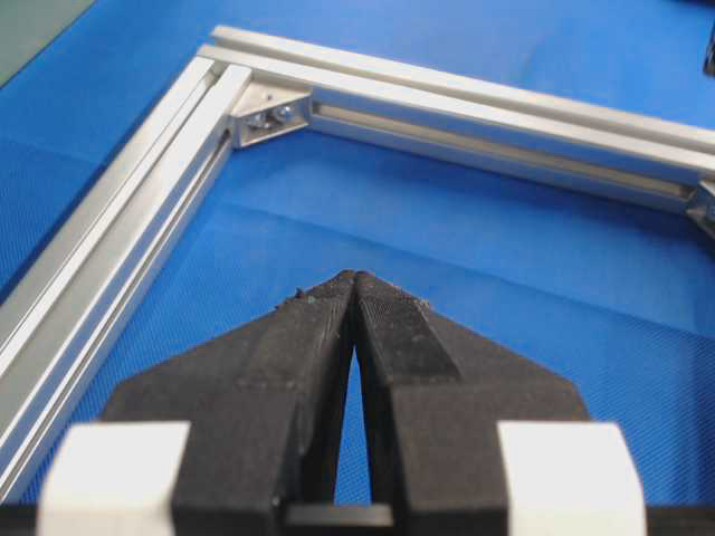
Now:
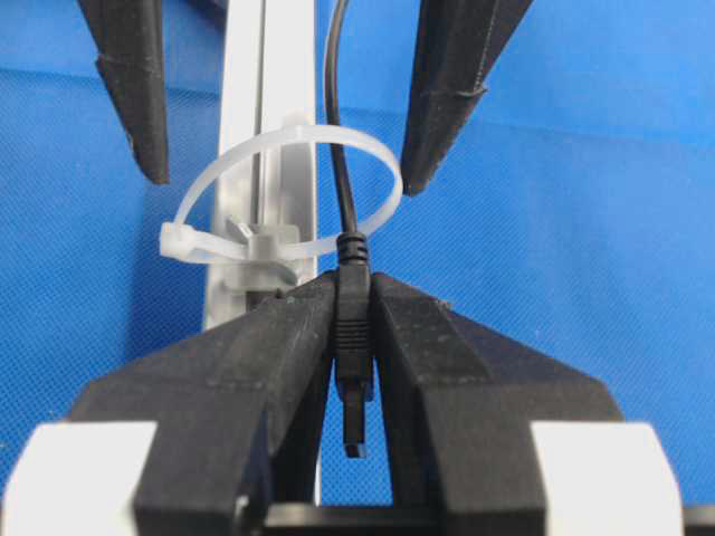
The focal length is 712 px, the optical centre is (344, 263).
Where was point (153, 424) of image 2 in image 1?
on the gripper
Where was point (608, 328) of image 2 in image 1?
out of view
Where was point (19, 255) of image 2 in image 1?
hidden
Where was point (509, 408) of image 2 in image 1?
on the gripper
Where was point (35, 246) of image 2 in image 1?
hidden
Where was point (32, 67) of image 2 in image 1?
[585, 297]
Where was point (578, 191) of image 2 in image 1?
out of view
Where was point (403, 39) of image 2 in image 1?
out of view
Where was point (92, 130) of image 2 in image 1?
[643, 366]
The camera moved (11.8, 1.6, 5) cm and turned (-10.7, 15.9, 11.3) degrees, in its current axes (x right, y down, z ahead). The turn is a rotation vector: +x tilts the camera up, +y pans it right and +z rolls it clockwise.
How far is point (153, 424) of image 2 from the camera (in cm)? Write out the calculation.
Same point in image 1: it moves with the camera, so can't triangulate
Estimated depth ≈ 7.0 cm
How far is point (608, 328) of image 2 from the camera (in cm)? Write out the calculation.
Same point in image 1: out of view, so can't triangulate
Estimated depth ≈ 22.7 cm
